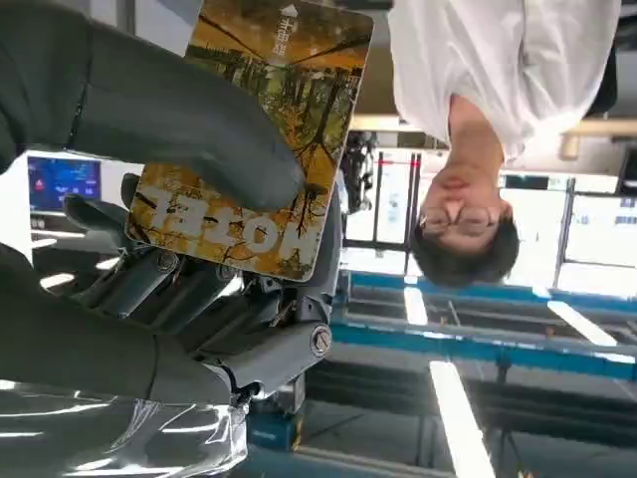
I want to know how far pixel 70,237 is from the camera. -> About 25.4 feet
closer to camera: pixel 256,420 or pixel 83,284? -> Pixel 256,420
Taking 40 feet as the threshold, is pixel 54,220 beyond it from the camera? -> Nope
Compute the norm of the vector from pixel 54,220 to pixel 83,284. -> About 7.4 feet
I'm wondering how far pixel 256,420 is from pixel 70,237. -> About 23.2 feet
